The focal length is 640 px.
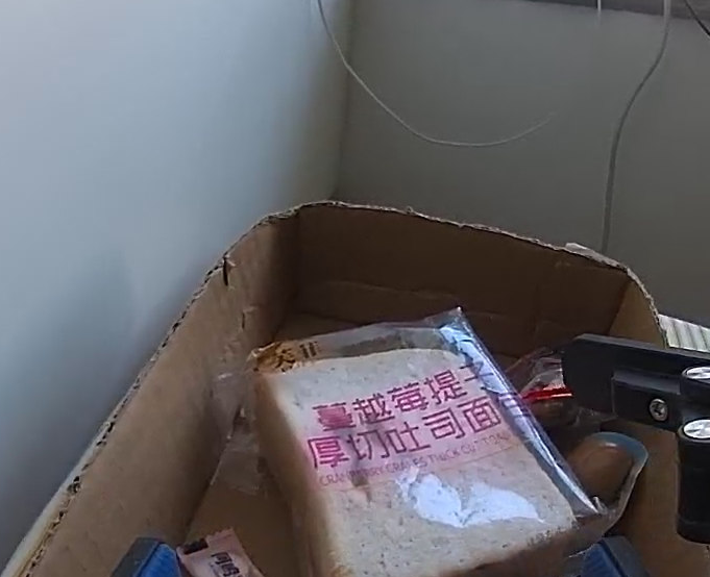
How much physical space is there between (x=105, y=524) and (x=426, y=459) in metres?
0.097

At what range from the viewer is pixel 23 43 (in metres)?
0.185

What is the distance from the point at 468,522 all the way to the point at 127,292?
20.3 centimetres

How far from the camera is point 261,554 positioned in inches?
8.01

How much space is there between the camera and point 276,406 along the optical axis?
0.680 ft

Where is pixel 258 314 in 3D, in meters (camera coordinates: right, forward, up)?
(-0.042, 0.277, -0.011)

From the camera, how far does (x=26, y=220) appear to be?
0.692 ft

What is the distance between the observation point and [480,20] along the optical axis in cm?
59.8

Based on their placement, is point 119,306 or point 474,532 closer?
point 474,532

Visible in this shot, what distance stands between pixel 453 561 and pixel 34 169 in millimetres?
191

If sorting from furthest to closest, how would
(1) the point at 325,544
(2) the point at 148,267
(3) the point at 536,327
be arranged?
1. (2) the point at 148,267
2. (3) the point at 536,327
3. (1) the point at 325,544

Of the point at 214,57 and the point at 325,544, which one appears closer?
the point at 325,544

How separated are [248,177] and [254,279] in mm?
189

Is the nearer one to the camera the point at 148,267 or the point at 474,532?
the point at 474,532

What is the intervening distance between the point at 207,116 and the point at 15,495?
229 mm

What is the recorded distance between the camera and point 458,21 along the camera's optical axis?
0.605 meters

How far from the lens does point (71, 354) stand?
0.837 feet

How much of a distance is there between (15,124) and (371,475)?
0.166 meters

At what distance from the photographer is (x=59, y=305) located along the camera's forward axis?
9.51 inches

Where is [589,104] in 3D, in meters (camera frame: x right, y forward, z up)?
(0.236, 0.610, 0.194)

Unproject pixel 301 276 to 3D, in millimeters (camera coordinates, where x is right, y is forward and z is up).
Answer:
(-26, 309, 6)

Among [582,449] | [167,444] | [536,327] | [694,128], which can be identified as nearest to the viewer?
[167,444]

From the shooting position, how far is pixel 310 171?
60.6 cm
